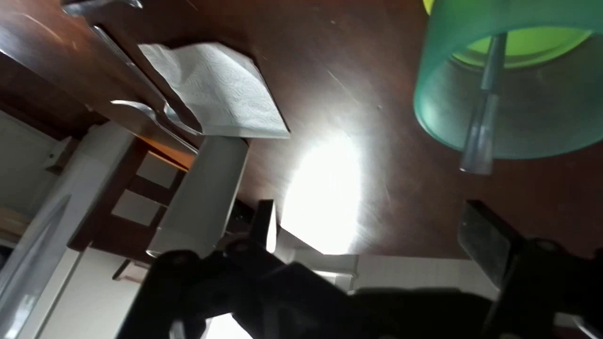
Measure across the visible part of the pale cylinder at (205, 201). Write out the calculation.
Actual size ~ 8.3 cm
Edge pixels: (179, 188), (230, 214)
Size in pixels = sqrt((230 - 179)**2 + (214 - 188)**2) = 57 px
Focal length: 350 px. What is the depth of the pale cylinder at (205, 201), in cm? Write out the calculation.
Distance = focal length * actual size / size in pixels = 350 * 8.3 / 57 = 51.0 cm
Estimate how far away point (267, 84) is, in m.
0.415
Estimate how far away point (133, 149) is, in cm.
77.0
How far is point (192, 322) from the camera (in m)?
0.107
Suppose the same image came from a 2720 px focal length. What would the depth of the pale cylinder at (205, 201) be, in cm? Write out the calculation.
Distance = focal length * actual size / size in pixels = 2720 * 8.3 / 57 = 396.1 cm
